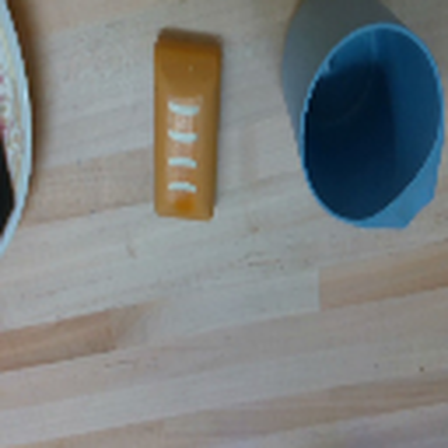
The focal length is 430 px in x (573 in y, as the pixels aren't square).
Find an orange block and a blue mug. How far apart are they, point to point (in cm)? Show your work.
Orange block: at (187, 124), depth ≈ 29.6 cm
Blue mug: at (365, 127), depth ≈ 29.6 cm
Offset in the image plane ≈ 12.2 cm
Depth offset = 29.6 − 29.6 = 0.0 cm
Distance = √(offset in the image plane² + depth offset²) = √(12.2² + 0.0²) = 12.2 cm
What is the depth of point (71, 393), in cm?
40.1
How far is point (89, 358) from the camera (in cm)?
38.9
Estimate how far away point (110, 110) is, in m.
0.314
